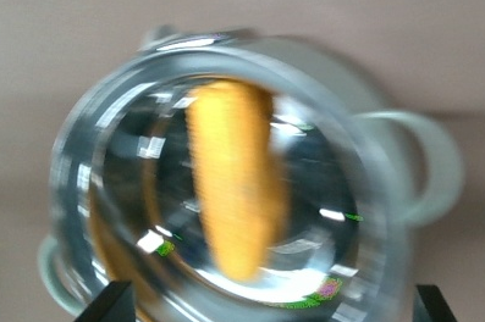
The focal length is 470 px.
L/R offset from the gripper to the corn:
Left: 37 mm
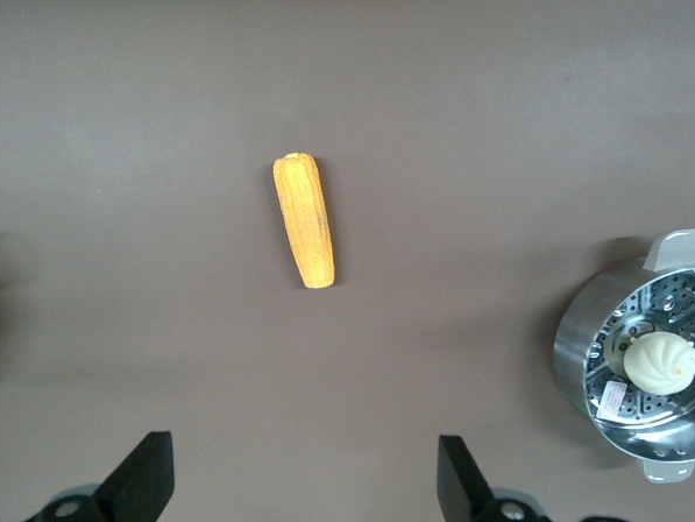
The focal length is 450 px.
L/R offset from the gripper to the corn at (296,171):
Left: 33 mm
